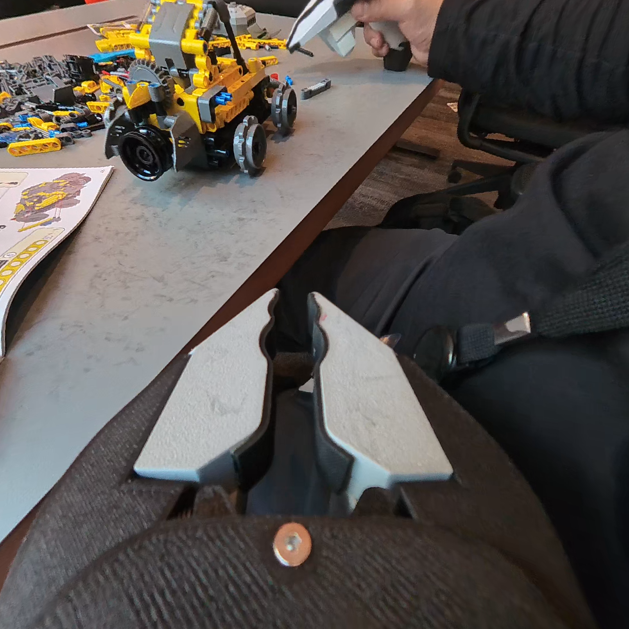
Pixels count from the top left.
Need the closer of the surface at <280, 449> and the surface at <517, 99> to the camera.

the surface at <280, 449>

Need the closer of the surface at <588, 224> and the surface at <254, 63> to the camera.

the surface at <588, 224>

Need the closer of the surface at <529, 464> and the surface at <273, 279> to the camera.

the surface at <529, 464>

